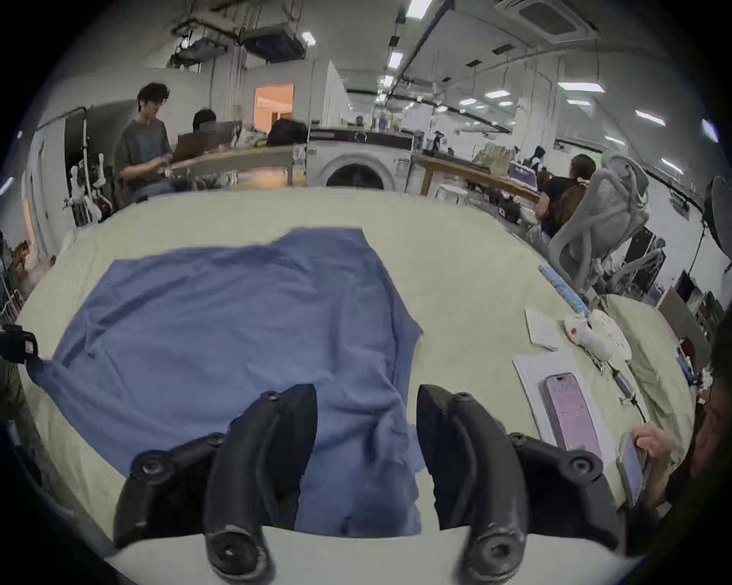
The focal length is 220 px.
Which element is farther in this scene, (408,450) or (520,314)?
(520,314)

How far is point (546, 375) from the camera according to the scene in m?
0.221

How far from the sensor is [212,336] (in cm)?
21.9

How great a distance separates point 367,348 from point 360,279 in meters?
0.120

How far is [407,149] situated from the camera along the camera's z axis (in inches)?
40.33

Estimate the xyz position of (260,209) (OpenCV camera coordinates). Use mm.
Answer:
(-322, -254, 582)

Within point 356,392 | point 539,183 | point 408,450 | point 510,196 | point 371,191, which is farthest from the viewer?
point 510,196

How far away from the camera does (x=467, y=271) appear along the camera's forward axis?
1.356ft

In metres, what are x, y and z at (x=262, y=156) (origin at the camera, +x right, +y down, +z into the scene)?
(-0.554, -0.730, 0.929)

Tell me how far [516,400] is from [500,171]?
1395 mm

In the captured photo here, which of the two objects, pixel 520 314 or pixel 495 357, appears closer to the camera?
pixel 495 357

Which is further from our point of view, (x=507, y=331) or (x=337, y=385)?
(x=507, y=331)

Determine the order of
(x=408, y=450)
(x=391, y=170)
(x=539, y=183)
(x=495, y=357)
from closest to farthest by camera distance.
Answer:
(x=408, y=450)
(x=495, y=357)
(x=391, y=170)
(x=539, y=183)

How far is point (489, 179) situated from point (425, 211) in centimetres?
75.9

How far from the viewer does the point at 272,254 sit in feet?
1.087

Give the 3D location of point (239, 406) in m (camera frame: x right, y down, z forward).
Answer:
(-0.119, 0.108, 0.165)

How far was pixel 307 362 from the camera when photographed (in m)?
0.216

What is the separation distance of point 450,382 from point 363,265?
215 millimetres

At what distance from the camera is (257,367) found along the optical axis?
202 mm

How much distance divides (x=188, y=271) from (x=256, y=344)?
22.2 cm

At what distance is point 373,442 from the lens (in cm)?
15.6

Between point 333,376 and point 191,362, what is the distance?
0.165 metres

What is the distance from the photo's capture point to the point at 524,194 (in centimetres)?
110.6
